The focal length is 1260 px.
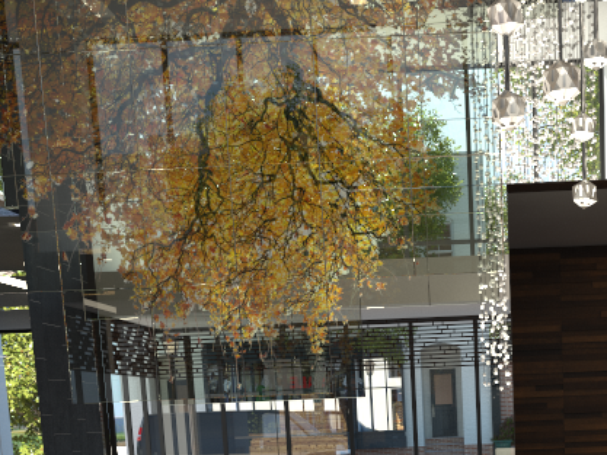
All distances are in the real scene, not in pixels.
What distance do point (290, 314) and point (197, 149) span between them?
92 centimetres

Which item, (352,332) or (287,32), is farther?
(352,332)

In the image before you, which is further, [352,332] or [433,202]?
[352,332]

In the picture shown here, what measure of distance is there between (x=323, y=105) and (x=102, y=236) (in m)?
1.29

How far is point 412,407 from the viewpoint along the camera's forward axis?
24.4 ft

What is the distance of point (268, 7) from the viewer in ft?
22.6

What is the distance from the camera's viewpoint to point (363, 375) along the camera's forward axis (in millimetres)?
7514

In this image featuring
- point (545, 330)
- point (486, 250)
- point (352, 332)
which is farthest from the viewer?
point (545, 330)

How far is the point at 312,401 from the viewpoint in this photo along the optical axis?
24.7ft

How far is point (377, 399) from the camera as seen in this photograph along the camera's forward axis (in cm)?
748

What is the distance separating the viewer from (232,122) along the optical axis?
6.85 m

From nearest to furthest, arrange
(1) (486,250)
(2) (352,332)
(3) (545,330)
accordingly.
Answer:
(1) (486,250)
(2) (352,332)
(3) (545,330)

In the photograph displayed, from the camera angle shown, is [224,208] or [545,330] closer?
[224,208]

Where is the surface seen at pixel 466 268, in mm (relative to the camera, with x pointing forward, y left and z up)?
(6595, -816, -183)

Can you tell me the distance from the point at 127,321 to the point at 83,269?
33 centimetres

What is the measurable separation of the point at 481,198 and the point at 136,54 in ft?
6.01

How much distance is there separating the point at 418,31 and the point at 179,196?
1.43m

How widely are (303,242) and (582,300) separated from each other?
4.20 meters

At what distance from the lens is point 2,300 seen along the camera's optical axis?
43.4 ft

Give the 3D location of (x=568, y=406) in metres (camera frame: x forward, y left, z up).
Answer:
(10.18, -2.12, -1.35)

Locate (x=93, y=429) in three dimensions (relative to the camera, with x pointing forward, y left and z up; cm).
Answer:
(769, 126, -116)

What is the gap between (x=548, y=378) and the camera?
10231 millimetres

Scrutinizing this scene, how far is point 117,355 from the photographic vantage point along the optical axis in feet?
22.2
